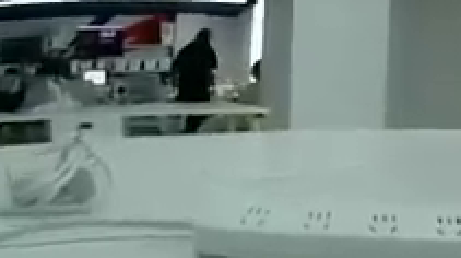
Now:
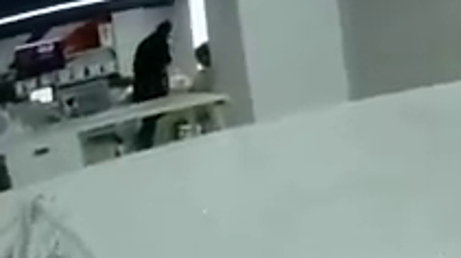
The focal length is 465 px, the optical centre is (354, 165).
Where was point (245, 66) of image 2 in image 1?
[289, 86]
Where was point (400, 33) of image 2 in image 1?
[443, 82]
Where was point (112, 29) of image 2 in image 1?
[174, 29]
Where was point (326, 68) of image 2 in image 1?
[365, 103]
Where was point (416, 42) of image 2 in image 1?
[456, 93]
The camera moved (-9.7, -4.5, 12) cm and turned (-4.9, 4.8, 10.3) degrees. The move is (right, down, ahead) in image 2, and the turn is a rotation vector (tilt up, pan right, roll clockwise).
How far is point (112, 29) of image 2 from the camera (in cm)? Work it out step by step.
In image 1: (174, 29)
Lens distortion: too large to triangulate
Estimated depth ≈ 445.5 cm
